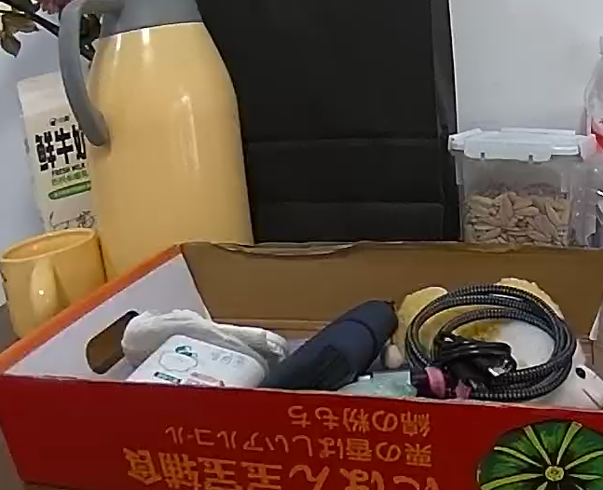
Need depth of the orange cardboard box near (326, 460) from the camera.
A: 107.7 cm B: 55.0 cm C: 210.9 cm D: 28.1 cm
D
Measure how much further back the seed container near (518, 190) is relative to the dark blue folded umbrella near (331, 342).
A: 27.6 cm B: 16.2 cm
A
Which one is closer up, the surface at (466, 85) or the surface at (187, 202)?
A: the surface at (466, 85) B: the surface at (187, 202)
B
Tell me how far into the scene the white pack near (195, 361) sits, measured from the camera.
A: 344.3 cm B: 162.2 cm C: 36.0 cm D: 76.4 cm
C
Can you tell how much farther the camera is from the surface at (453, 250) than from the surface at (431, 471)?
A: 36.3 cm B: 11.5 cm C: 20.4 cm
C
More than 100 cm between the camera and the surface at (410, 262)?
A: Yes B: No
B
Need to know how much deeper the surface at (64, 70) is than the surface at (424, 454).
A: 76.4 cm B: 15.3 cm C: 44.7 cm D: 26.1 cm
D
